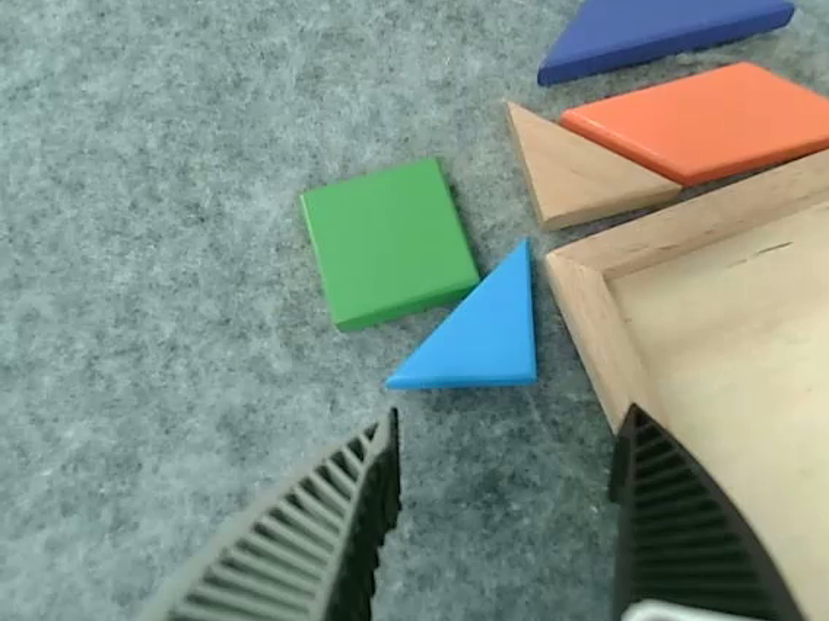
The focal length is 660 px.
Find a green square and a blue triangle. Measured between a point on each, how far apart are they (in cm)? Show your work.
Green square: at (388, 241), depth ≈ 14.1 cm
Blue triangle: at (479, 340), depth ≈ 13.1 cm
Difference across the image ≈ 2.8 cm
Depth difference = 14.1 − 13.1 = 1.0 cm
Distance = √(difference across the image² + depth difference²) = √(2.8² + 1.0²) = 3.0 cm
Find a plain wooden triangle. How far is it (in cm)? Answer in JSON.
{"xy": [578, 172], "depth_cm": 14.8}
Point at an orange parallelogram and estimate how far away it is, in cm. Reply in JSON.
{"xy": [715, 121], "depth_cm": 15.3}
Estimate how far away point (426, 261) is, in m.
0.140
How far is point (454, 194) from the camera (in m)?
0.152
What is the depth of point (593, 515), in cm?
13.7
